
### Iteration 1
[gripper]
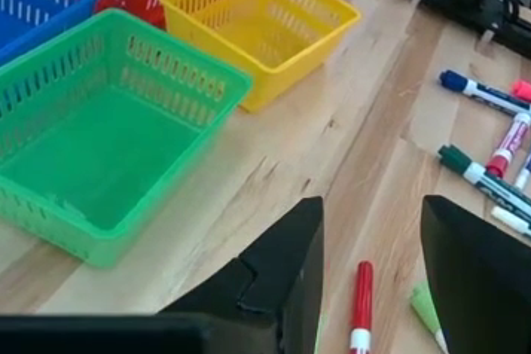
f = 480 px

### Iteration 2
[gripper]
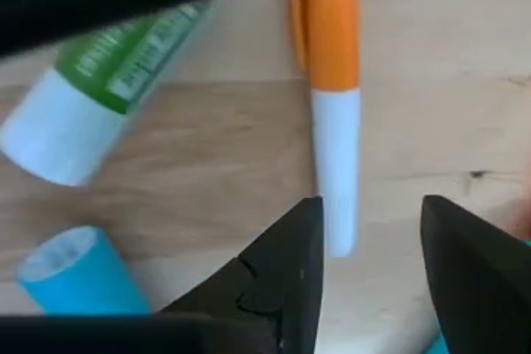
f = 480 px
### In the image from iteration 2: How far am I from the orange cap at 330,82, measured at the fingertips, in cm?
3.4 cm.


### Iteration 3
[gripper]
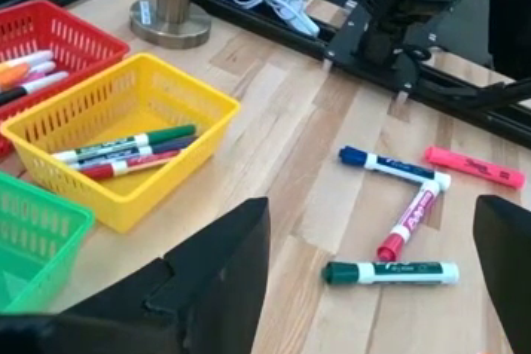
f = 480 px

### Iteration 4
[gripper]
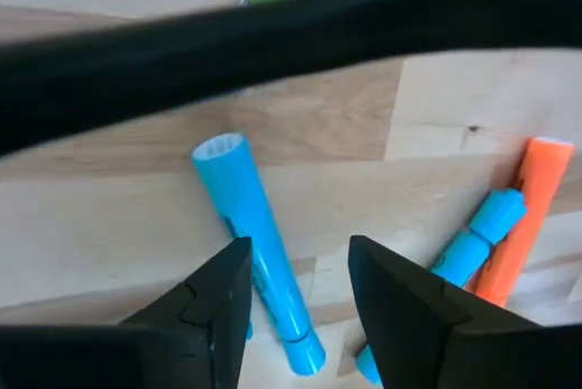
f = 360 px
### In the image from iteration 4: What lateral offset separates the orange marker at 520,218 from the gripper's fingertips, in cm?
Right 11.5 cm.

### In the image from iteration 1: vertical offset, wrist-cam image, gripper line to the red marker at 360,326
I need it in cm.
Down 14.3 cm.

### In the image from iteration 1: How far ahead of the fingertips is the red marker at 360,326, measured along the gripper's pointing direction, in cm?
12.8 cm.

